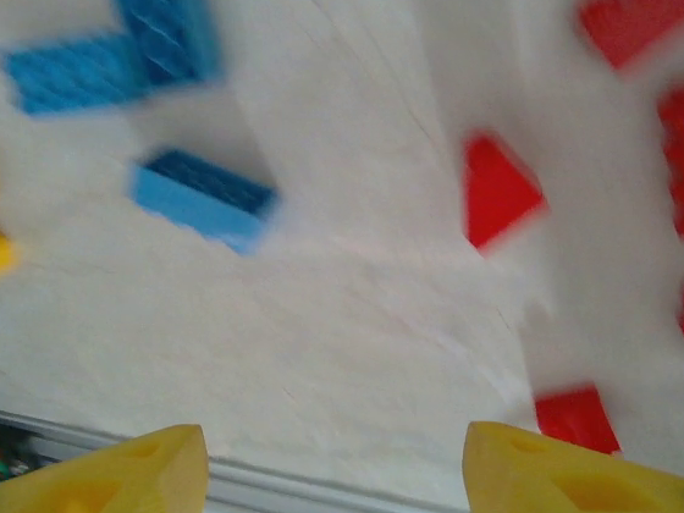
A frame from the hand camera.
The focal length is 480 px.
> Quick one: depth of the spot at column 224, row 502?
37.2 centimeters
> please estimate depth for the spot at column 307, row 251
24.9 centimeters
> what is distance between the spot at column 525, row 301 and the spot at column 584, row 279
2.8 centimeters
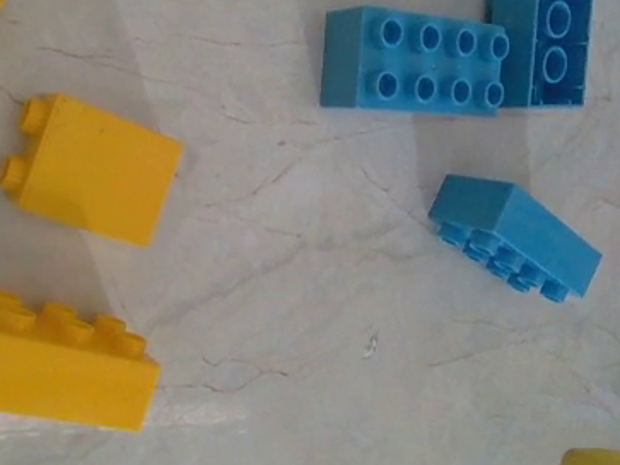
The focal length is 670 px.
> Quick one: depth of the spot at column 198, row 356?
21.8 centimeters
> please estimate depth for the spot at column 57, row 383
16.0 centimeters
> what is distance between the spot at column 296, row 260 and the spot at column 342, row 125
4.9 centimeters
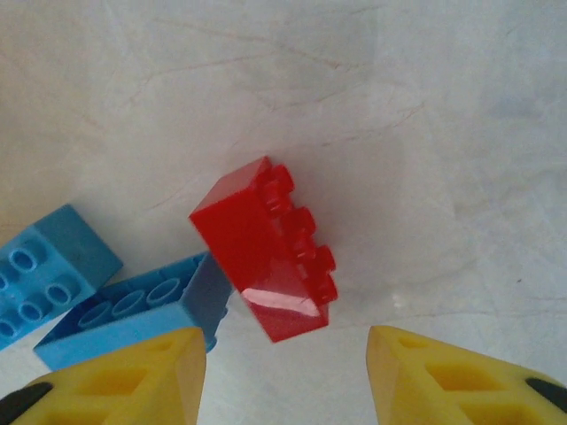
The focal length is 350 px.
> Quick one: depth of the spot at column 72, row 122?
11.7 centimeters
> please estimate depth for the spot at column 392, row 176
11.3 centimeters
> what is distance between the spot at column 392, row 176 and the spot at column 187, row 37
7.6 centimeters
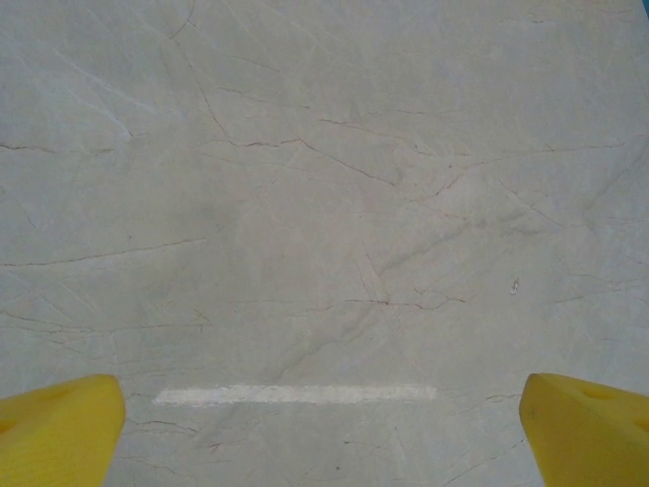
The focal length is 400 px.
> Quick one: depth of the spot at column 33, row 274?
18.1 centimeters
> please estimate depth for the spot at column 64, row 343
18.5 centimeters
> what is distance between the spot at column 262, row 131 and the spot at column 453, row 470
23.3 centimeters
